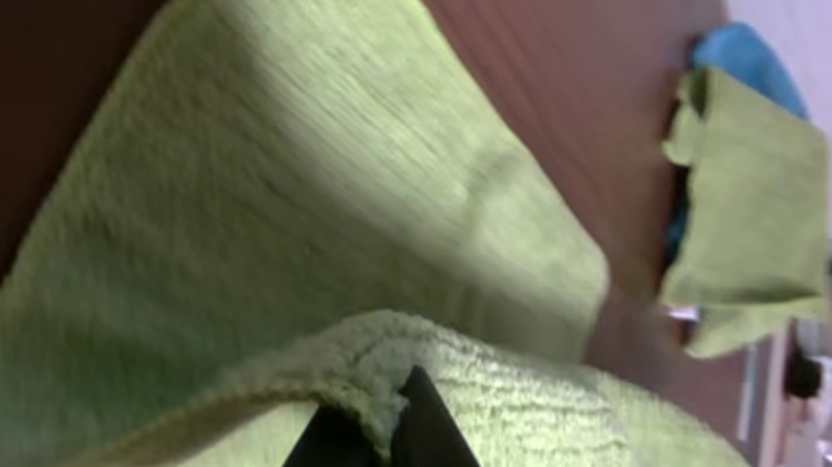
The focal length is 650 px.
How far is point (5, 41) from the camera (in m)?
0.128
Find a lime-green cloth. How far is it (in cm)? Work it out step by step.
Pixel: (748, 267)
Opposite edges: (742, 345), (750, 88)
Apparent span = sqrt((750 - 742)^2 + (345 - 88)^2) = 257 px
Real span: about 22.2 cm
Depth = focal length * real span / apparent span = 650 * 22.2 / 257 = 56.1 cm
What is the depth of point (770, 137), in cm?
51.8
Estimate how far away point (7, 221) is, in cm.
13.0
